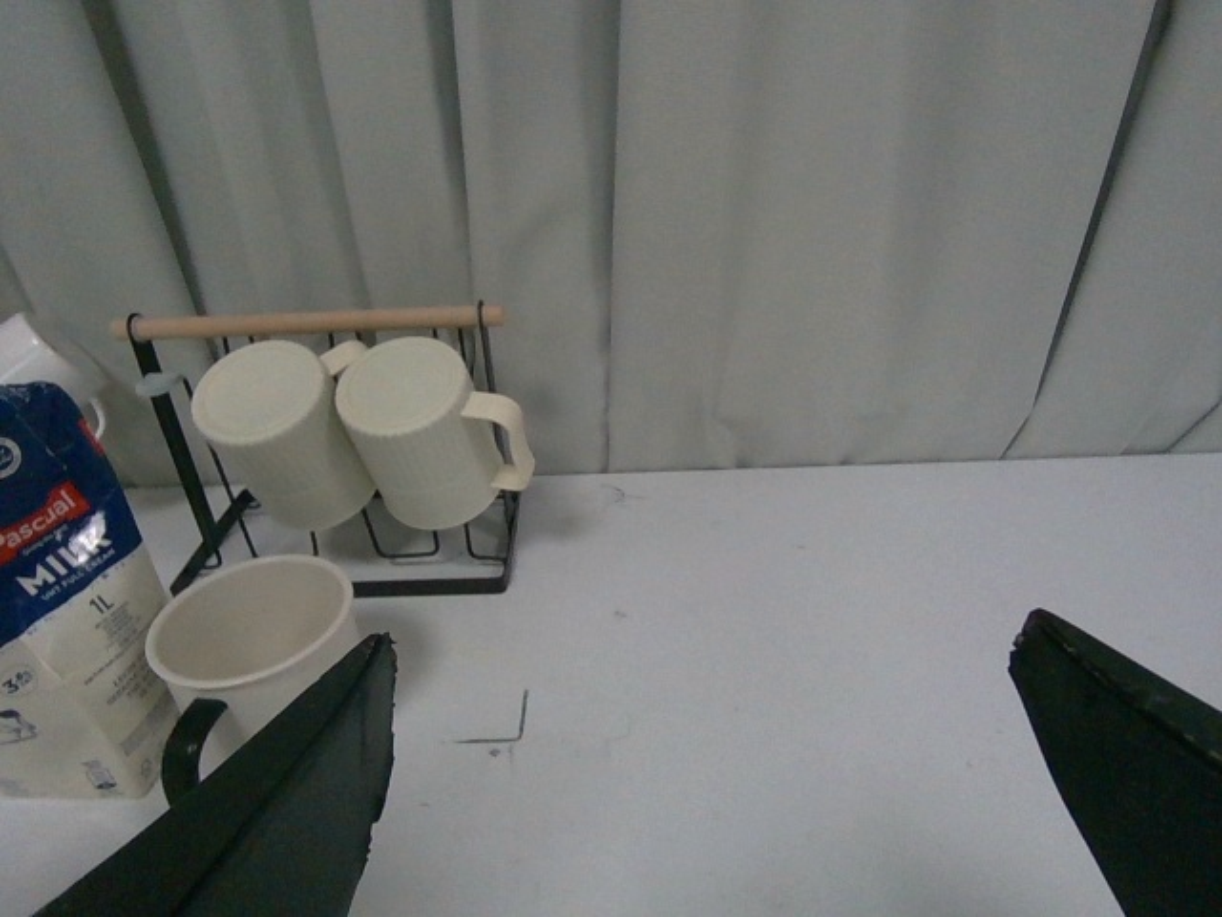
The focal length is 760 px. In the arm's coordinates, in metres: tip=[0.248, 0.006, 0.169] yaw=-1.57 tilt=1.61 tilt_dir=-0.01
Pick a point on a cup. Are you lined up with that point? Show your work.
Cup: pixel (264, 402)
Where the gripper would land, going straight down: below the picture
Offset right in the picture ≈ -0.203 m
Offset up in the picture ≈ 0.310 m
Picture right, in the arm's axes = (cos(yaw), sin(yaw)) = (cos(-1.57), sin(-1.57)) = (0.001, -1.000)
Picture up, in the arm's axes = (-sin(yaw), cos(yaw)) = (1.000, 0.001)
Move = offset right * picture right + offset up * picture up = -0.203 * (0.001, -1.000) + 0.310 * (1.000, 0.001) = (0.310, 0.203) m
New position = tip + move = (0.248, 0.006) + (0.310, 0.203) = (0.558, 0.209) m
Length of the move = sqrt(0.310^2 + 0.203^2) = 0.371 m
Lined up (within 0.02 m)? 0.371 >= 0.02, so no
